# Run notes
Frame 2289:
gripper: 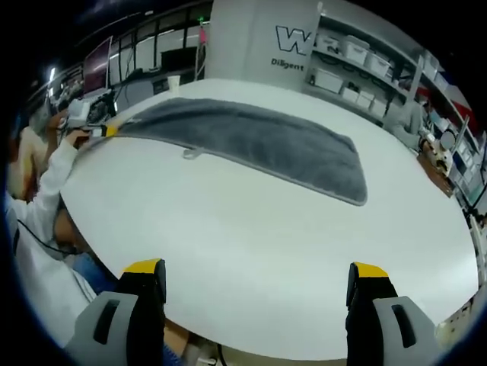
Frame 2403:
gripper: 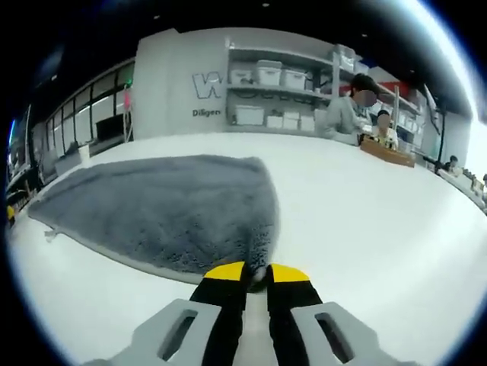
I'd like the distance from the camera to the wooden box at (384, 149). approx. 61.4 cm
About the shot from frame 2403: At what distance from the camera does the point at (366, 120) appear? approx. 90.5 cm
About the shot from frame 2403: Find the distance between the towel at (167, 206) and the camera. approx. 18.7 cm
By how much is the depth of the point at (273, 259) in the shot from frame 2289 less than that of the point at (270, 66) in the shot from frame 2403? 137.2 cm
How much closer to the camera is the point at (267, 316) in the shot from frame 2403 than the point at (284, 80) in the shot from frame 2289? 206.5 cm
